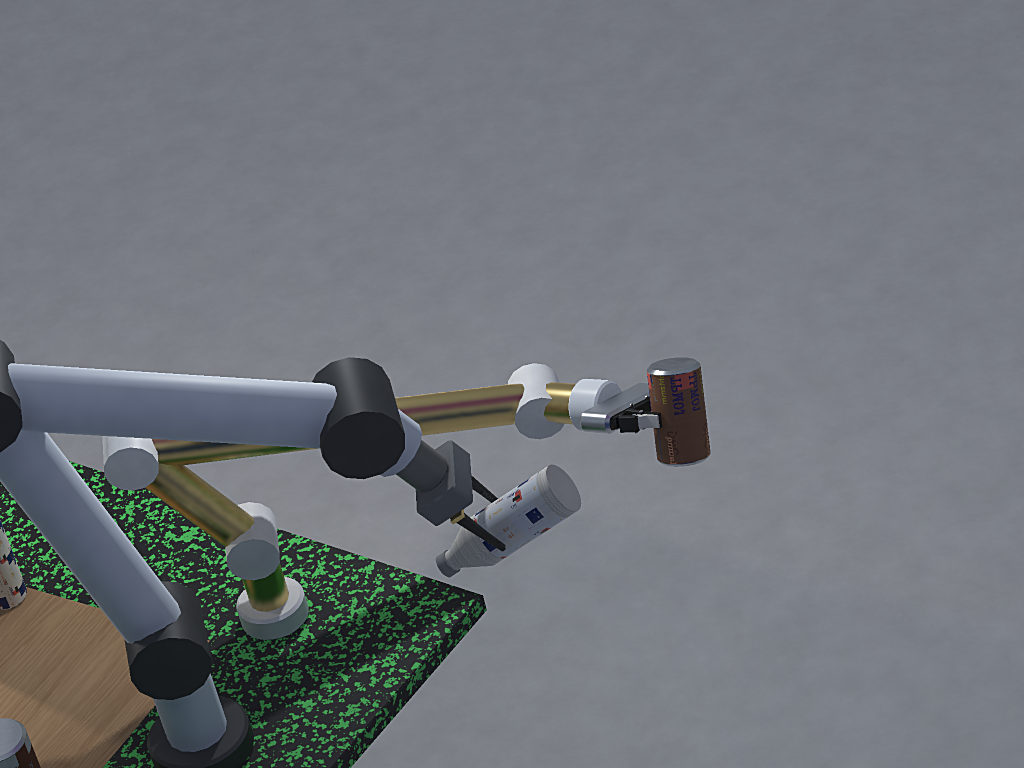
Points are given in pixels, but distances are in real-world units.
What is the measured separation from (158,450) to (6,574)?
1.290 ft

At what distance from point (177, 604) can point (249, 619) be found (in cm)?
26.2

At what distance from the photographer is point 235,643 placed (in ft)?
13.964

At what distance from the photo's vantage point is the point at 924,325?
5.617 meters

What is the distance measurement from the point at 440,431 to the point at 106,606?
1.723 ft

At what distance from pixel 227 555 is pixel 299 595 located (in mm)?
133

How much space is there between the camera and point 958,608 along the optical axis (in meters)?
5.085

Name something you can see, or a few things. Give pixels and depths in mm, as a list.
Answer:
- bottle (514, 520): 3959 mm

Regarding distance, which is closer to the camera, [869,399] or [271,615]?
[271,615]

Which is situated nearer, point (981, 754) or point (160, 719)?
point (160, 719)

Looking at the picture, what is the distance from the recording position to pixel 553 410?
13.913ft

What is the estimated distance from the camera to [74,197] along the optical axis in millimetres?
6388

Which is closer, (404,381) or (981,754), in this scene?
(981,754)

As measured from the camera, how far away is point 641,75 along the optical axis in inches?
249.78

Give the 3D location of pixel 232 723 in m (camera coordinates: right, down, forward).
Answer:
(-0.336, 0.408, 4.092)

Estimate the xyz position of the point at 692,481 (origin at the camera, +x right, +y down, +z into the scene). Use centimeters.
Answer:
(28.8, 15.5, 542.4)

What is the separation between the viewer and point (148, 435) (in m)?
3.782

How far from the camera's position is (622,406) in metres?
4.167
